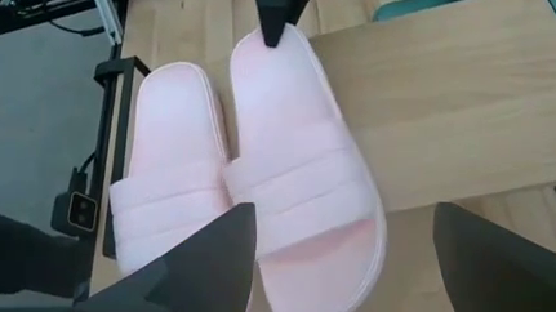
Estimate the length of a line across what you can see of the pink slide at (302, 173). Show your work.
True span ≈ 10.0 cm
Edges: (233, 199), (360, 153)
Span in the image = √((360 - 233)² + (199 - 153)²) = 135 px
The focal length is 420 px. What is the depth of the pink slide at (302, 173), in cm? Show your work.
Distance from the camera = focal length · true span / span in the image = 420 · 10.0 / 135 = 31.1 cm
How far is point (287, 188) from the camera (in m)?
0.296
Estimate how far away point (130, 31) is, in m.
0.717
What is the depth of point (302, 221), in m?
0.286
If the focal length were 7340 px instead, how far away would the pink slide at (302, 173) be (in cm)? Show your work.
Distance from the camera = focal length · true span / span in the image = 7340 · 10.0 / 135 = 543.7 cm
